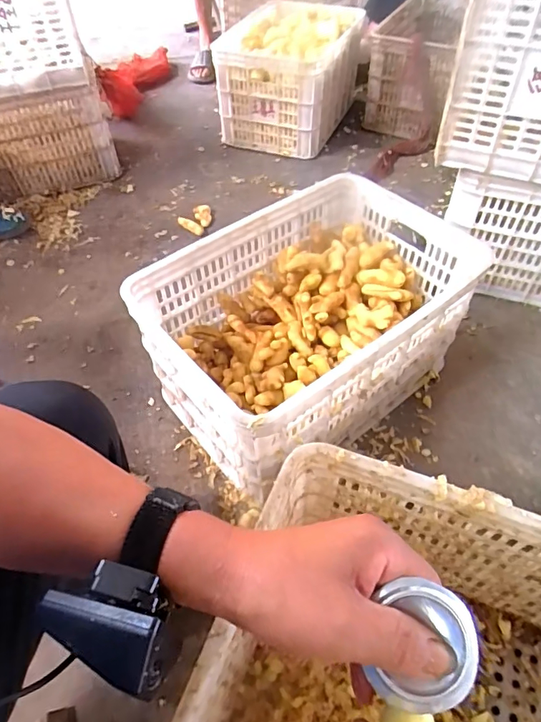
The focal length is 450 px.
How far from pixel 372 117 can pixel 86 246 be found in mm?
1073

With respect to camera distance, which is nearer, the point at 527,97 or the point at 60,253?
the point at 527,97

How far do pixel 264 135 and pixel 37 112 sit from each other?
0.671 meters

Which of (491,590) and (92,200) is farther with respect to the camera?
(92,200)

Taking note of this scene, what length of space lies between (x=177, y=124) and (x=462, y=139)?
112.0cm

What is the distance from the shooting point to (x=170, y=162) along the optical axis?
154.6cm

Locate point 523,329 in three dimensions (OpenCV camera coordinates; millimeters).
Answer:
(552, -68, 993)

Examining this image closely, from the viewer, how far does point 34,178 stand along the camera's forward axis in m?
1.366

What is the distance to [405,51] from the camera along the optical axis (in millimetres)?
1392

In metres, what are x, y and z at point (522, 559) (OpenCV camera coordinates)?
(0.292, 0.230, 0.528)

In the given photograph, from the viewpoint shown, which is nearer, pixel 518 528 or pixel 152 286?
pixel 518 528

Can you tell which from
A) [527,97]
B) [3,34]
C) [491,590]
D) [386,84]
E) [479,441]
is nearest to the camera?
[491,590]

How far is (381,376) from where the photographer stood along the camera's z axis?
0.723m

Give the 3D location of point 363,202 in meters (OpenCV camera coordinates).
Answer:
(0.182, -0.312, 0.895)

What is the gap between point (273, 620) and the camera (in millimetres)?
215

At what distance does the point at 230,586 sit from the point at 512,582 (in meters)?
0.516

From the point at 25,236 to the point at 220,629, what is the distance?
1.235 metres

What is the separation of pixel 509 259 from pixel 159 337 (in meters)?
0.769

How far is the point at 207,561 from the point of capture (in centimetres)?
23.3

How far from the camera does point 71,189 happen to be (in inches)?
54.86

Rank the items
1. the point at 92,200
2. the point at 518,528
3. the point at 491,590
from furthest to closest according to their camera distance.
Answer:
1. the point at 92,200
2. the point at 491,590
3. the point at 518,528

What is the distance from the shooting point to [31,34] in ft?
3.400

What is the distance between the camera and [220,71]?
1406mm
